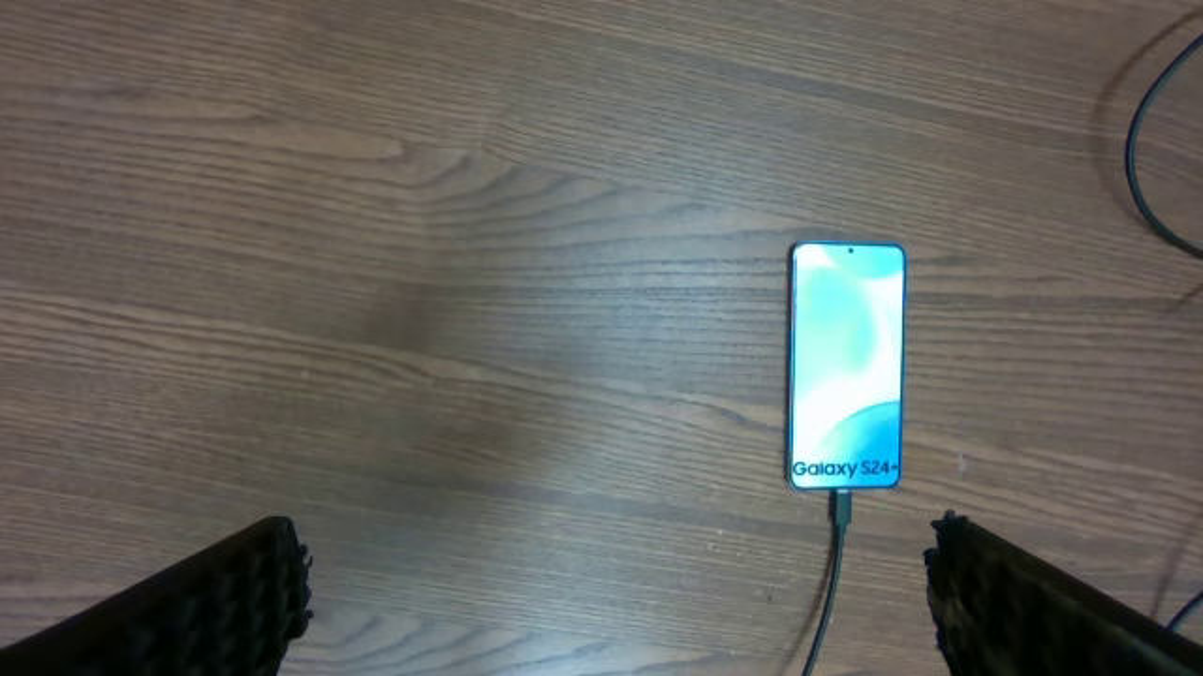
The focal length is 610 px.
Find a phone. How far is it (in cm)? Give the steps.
Position in the image: (846, 273)
Edge pixels: (843, 488), (848, 244)
Size in pixels = √((848 - 843)² + (488 - 244)²) = 244 px
Actual size ≈ 15.6 cm
Depth = focal length · actual size / size in pixels = 610 · 15.6 / 244 = 39.0 cm
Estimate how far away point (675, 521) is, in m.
0.39
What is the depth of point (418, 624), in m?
0.37
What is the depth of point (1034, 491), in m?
0.41
